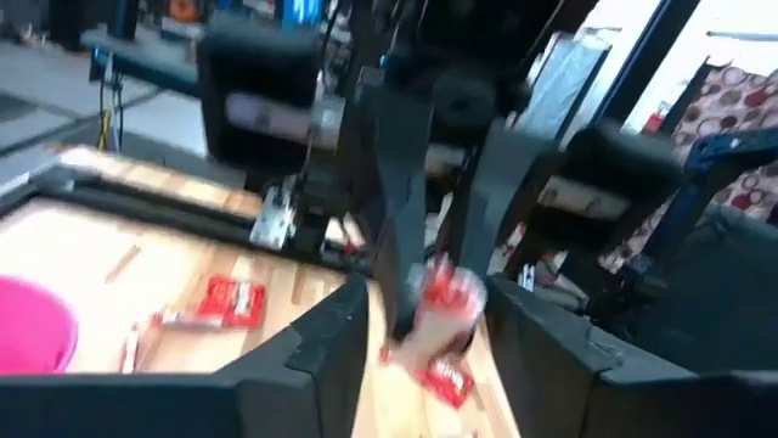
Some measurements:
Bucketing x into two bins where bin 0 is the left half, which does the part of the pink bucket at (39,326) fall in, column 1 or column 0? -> column 0
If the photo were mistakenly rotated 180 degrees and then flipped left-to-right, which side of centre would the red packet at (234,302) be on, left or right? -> left
